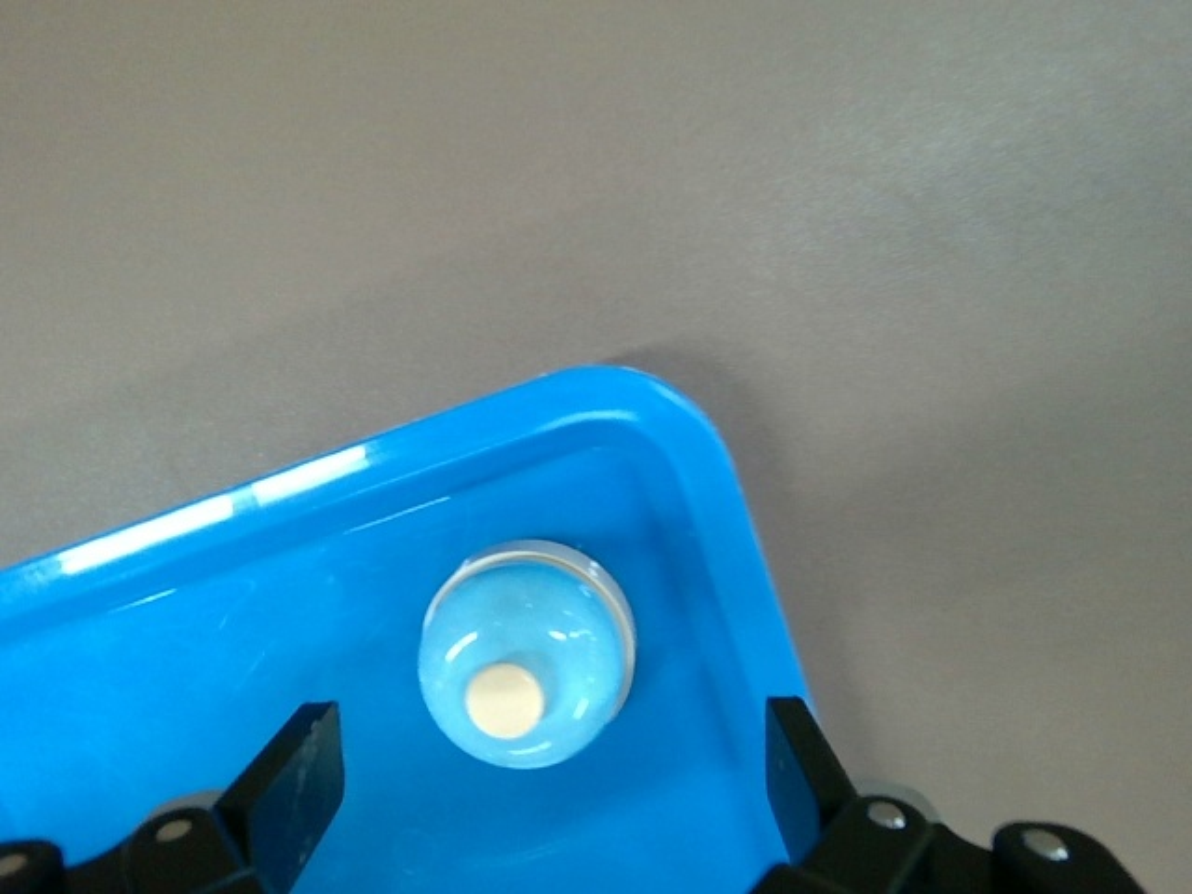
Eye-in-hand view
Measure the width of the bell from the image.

6.1 cm

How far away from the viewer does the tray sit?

18.4 cm

